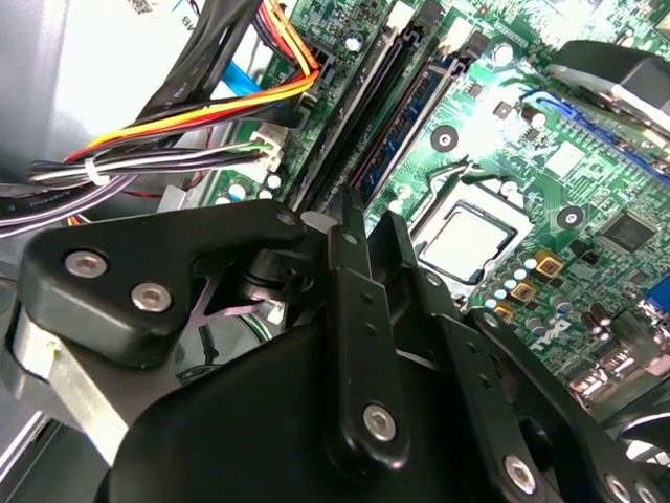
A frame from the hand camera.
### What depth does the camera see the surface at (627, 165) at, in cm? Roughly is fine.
18cm

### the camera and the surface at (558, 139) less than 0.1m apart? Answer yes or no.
No

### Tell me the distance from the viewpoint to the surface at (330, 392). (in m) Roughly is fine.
0.07m

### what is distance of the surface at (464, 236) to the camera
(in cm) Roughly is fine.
20cm

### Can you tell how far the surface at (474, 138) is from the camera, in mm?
182mm

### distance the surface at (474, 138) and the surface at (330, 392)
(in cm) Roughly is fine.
15cm

